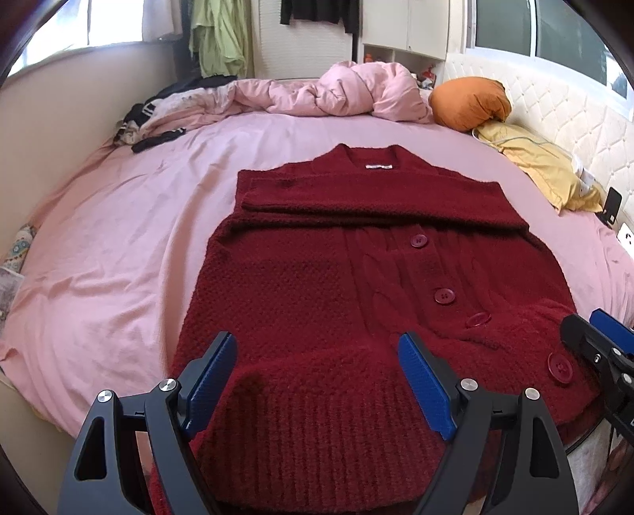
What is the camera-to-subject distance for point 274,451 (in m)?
0.104

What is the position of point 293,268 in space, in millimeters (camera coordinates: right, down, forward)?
(-25, -1, 264)

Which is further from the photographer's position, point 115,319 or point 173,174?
point 173,174

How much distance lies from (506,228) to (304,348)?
359mm

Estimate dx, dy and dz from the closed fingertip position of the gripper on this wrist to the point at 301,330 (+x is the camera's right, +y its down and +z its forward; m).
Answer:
(-0.013, 0.019, 0.080)

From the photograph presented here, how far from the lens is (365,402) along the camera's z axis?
123 millimetres

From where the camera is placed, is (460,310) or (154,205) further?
(154,205)

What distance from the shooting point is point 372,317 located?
22.1 cm

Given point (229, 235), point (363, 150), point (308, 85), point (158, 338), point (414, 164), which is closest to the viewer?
point (158, 338)

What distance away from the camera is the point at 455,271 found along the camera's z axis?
9.77 inches

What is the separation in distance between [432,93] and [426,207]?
3.014 ft

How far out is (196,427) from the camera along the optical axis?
0.199ft

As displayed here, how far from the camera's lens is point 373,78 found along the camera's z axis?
0.714 m

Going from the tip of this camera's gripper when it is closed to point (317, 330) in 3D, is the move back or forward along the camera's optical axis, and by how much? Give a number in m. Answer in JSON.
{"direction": "forward", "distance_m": 0.081}

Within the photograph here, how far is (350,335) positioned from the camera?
0.682 feet

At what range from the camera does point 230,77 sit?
869 mm

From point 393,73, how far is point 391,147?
55.3cm

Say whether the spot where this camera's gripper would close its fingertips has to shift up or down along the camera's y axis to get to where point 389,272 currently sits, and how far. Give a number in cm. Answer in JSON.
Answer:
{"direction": "up", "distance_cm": 3.1}

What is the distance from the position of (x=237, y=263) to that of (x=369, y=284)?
0.147 meters

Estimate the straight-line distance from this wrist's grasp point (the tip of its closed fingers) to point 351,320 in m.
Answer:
0.095

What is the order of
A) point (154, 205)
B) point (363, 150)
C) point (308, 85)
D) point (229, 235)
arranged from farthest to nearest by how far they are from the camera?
point (308, 85), point (363, 150), point (154, 205), point (229, 235)

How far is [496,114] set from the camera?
63.0cm

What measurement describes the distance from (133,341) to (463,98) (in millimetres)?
1138

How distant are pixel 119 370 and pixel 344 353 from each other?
0.219 metres

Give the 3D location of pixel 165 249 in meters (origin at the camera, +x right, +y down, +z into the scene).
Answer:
(-0.202, -0.027, 0.282)

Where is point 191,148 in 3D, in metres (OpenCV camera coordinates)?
(-0.365, -0.354, 0.584)

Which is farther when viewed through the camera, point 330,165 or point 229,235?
point 330,165
